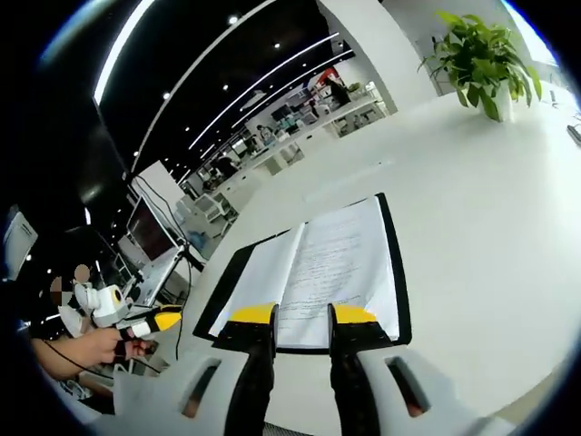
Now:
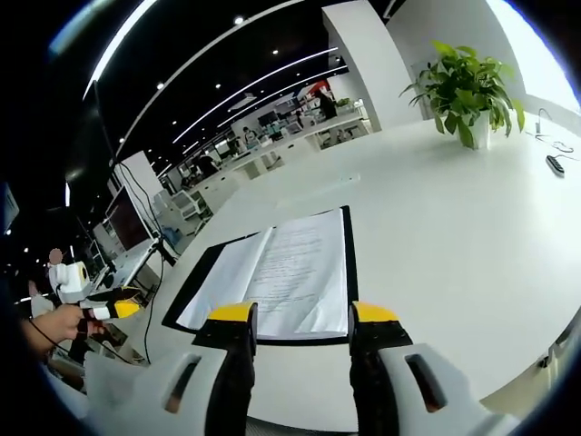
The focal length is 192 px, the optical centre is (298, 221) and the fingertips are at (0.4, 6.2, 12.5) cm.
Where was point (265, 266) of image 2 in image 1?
[301, 267]
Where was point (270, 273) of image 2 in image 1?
[307, 275]
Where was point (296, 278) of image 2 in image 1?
[337, 278]
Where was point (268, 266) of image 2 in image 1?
[304, 267]
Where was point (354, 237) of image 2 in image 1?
[395, 228]
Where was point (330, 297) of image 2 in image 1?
[378, 298]
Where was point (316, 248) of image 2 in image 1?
[355, 243]
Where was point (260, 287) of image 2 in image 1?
[298, 291]
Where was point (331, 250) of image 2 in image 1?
[372, 244]
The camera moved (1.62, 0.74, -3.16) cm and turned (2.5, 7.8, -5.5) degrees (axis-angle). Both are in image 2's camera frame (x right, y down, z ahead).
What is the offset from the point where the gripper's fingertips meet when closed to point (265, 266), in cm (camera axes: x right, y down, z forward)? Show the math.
Match in image 1: (301, 267)
Lens distortion: small
Without the rotation = (301, 267) rotated by (-2.5, -7.8, 5.5) degrees = (270, 275)
Shift in y = 275 - 266 = 9 px, too small to triangulate
Depth by eye ≈ 37.4 cm
Right of the camera ≈ -6.5 cm
Down from the camera ≈ 9.0 cm
Offset = (right, down, depth) - fingertips = (-6.5, 9.0, 37.4) - (0.4, 6.2, 12.5) = (-6.9, 2.8, 24.9) cm
Would the fingertips close on that exact spot? no
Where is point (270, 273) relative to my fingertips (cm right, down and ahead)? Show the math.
Match in image 1: (307, 275)
Lens distortion: too large to triangulate
Depth by eye ≈ 35.0 cm
Right of the camera ≈ -5.3 cm
Down from the camera ≈ 9.8 cm
Offset = (right, down, depth) - fingertips = (-5.3, 9.8, 35.0) - (0.4, 6.2, 12.5) = (-5.7, 3.6, 22.5) cm
Would the fingertips close on that exact spot? no
